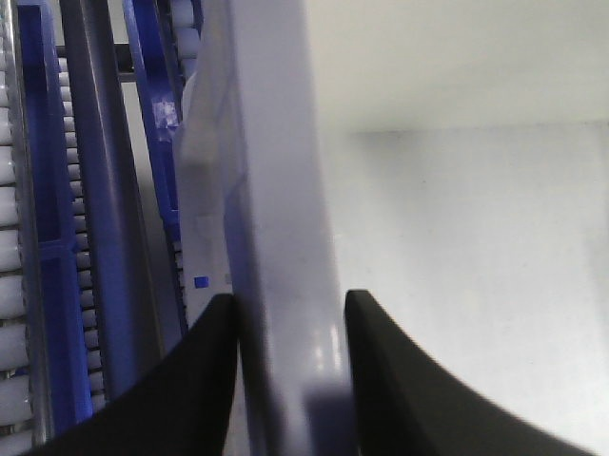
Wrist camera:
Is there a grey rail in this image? yes
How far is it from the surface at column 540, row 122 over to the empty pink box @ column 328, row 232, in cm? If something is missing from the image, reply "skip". skip
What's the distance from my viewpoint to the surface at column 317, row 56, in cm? about 20.8cm
